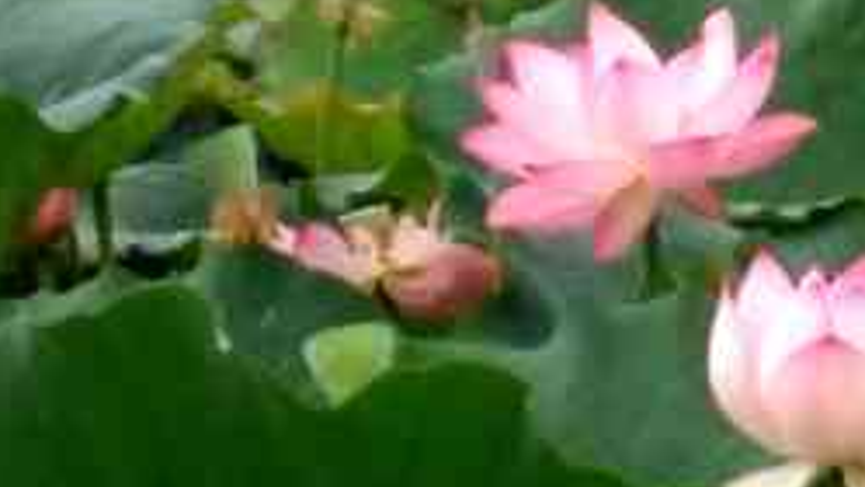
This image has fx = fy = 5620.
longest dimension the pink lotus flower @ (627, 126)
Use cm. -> 20.5
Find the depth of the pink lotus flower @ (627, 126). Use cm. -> 335.7
